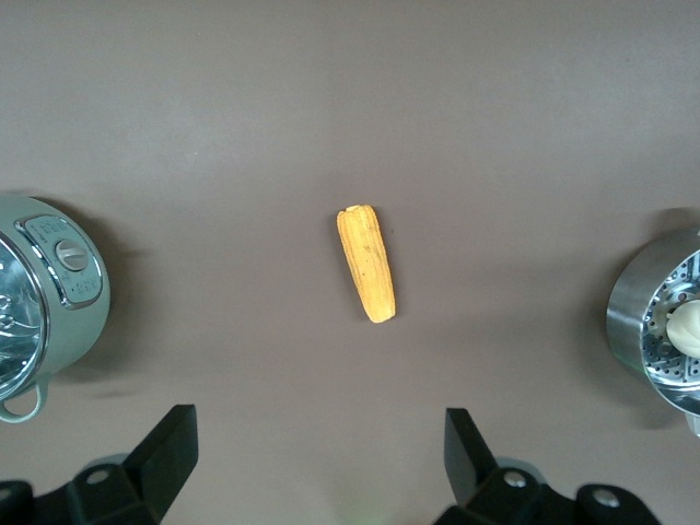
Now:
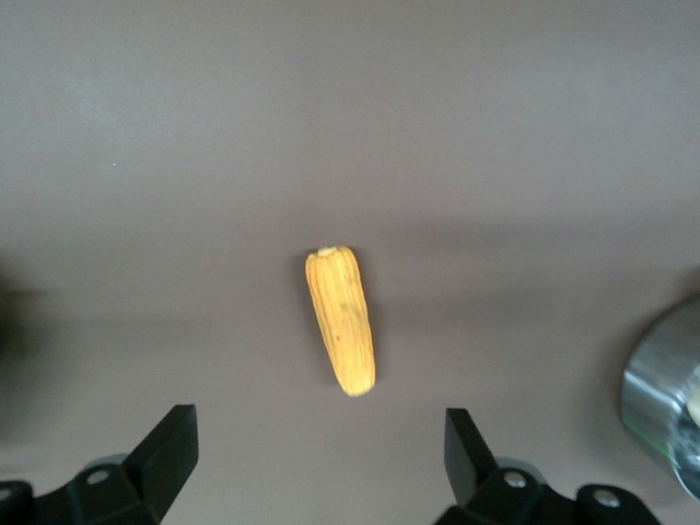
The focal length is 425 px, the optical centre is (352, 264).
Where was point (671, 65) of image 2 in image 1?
[616, 47]
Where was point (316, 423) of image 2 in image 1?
[351, 353]
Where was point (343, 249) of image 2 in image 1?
[365, 206]
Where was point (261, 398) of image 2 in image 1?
[307, 332]
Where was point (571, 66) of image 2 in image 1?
[535, 55]
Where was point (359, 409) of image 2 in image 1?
[385, 340]
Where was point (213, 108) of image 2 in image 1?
[265, 108]
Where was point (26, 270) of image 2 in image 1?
[134, 236]
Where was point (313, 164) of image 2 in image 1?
[340, 144]
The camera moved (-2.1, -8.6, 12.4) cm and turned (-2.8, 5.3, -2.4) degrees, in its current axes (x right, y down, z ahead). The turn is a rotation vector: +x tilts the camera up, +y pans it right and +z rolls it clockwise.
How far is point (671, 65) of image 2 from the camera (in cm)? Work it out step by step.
Same point in image 1: (616, 47)
Lens distortion: small
With the camera's turn undone = (616, 47) rotated by (2.8, -5.3, 2.4) degrees = (579, 43)
Shift in x = 579 − 671 = -92 px
Pixels from centre = 579 − 352 = 227 px
Depth = (focal length × move right − pixels from centre × move ahead) ÷ shift = (425 × (-2.1) − 227 × 12.4) ÷ (-92) = (-892.5 − 2814.8) ÷ (-92) = -3707.3 ÷ (-92) = 40.3 cm
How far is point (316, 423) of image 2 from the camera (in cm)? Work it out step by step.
Same point in image 1: (351, 353)
Lens distortion: small
With the camera's turn undone = (351, 353) rotated by (2.8, -5.3, 2.4) degrees = (308, 331)
Shift in y = 331 − 423 = -92 px
Pixels from centre = 331 − 264 = 67 px
Depth = (focal length × move down − pixels from centre × move ahead) ÷ shift = (425 × (-8.6) − 67 × 12.4) ÷ (-92) = (-3655 − 830.8) ÷ (-92) = -4485.8 ÷ (-92) = 48.8 cm
